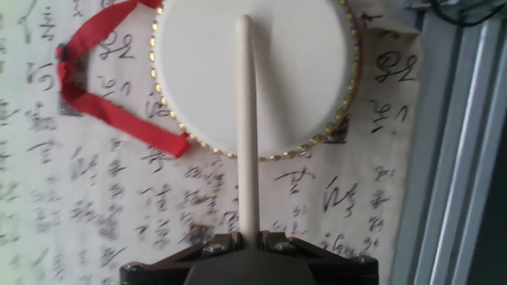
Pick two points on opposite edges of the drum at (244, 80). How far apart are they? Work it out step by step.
Physical size ≈ 15.9 cm
Endpoints: (155, 80), (358, 80)
Apparent size = 358 - 155 = 203 px
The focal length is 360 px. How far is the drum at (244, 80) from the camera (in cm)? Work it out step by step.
Depth = focal length · physical size / apparent size = 360 · 15.9 / 203 = 28.2 cm
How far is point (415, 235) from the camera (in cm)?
40.2
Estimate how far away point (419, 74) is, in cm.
36.4
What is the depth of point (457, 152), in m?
0.378
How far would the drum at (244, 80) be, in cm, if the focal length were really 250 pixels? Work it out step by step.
Depth = focal length · physical size / apparent size = 250 · 15.9 / 203 = 19.6 cm
